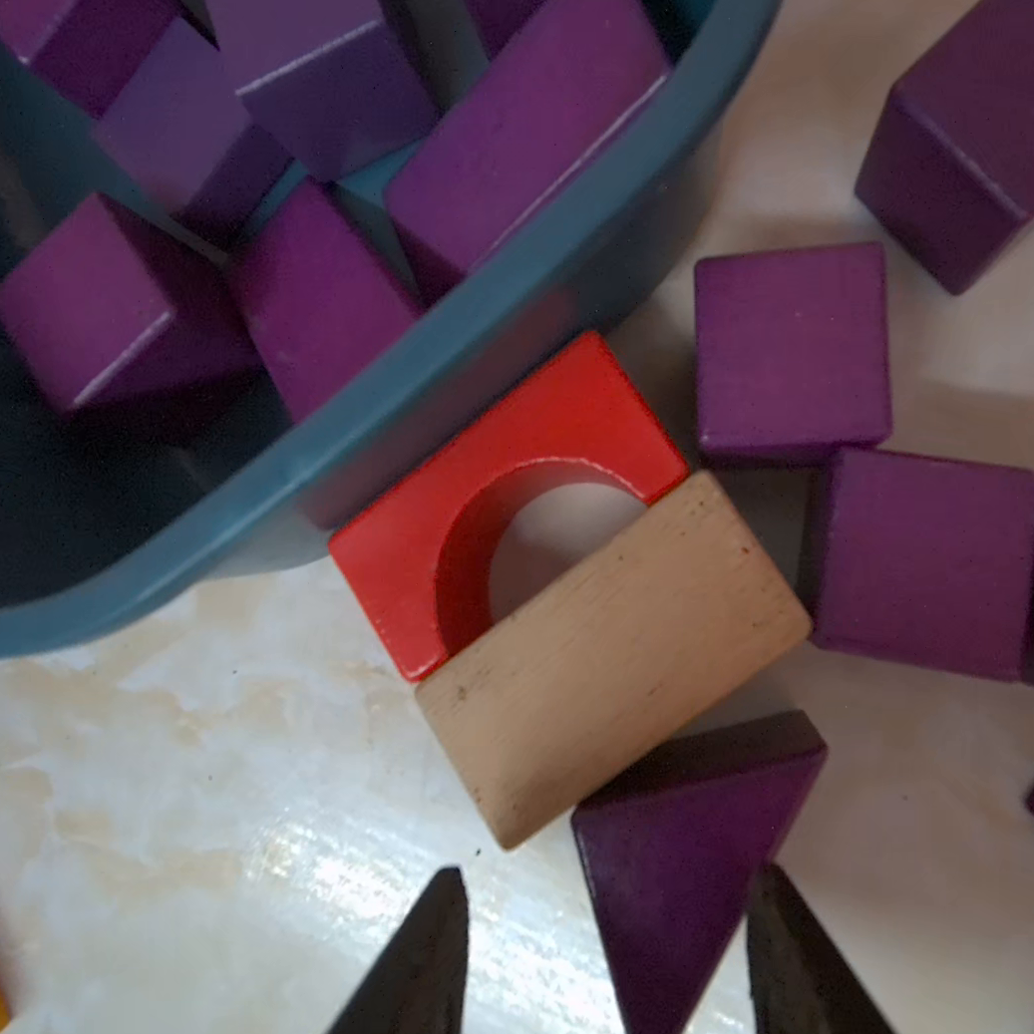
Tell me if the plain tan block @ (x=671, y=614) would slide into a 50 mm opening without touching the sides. yes
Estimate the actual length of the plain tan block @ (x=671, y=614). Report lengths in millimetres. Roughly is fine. 59
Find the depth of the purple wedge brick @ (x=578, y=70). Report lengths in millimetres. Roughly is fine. 119
